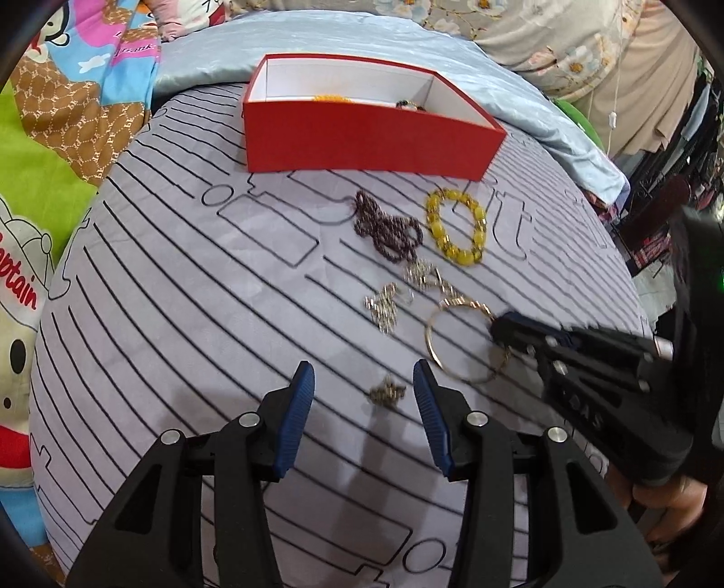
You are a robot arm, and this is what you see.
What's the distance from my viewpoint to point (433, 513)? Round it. 4 inches
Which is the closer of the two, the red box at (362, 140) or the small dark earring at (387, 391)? The small dark earring
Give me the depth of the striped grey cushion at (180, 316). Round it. 5 inches
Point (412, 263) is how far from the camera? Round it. 7 inches
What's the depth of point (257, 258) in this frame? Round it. 7 inches
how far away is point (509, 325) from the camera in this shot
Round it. 6 inches
